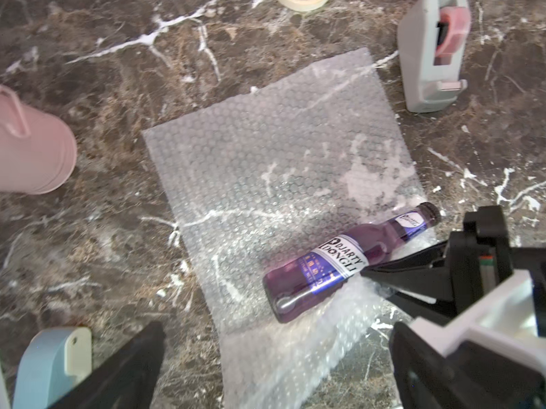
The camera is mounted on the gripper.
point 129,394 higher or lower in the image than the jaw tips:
Lower.
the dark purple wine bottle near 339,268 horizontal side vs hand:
Right.
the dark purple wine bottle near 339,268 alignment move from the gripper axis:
Right: 0.065m / down: 0.074m.
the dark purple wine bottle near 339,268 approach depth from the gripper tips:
0.120m.
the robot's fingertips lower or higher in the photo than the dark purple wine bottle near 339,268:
Lower.
